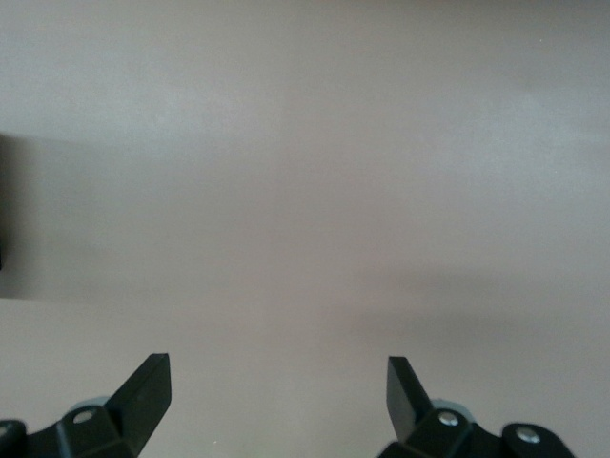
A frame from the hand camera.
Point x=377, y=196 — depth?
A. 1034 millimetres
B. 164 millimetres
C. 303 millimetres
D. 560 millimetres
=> D
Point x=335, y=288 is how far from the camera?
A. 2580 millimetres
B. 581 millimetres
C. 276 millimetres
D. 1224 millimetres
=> B
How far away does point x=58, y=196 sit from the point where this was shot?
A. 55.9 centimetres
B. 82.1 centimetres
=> A
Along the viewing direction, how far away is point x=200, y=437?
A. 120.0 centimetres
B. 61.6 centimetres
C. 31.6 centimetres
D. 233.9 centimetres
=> B
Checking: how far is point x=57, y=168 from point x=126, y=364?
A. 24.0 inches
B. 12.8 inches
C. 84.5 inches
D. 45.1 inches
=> B
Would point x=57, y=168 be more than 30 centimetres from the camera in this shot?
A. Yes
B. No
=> A
